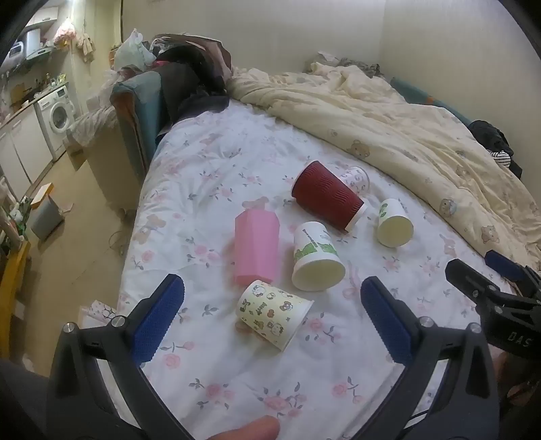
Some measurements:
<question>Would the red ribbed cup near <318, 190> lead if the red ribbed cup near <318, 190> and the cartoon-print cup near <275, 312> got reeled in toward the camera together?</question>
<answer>No.</answer>
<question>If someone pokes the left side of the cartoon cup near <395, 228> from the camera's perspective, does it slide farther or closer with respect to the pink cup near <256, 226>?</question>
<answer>Farther.</answer>
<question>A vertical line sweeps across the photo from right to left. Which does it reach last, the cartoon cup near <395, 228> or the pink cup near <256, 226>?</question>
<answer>The pink cup.</answer>
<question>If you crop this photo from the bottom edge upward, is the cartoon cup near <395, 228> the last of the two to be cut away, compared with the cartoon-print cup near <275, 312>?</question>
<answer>Yes.</answer>
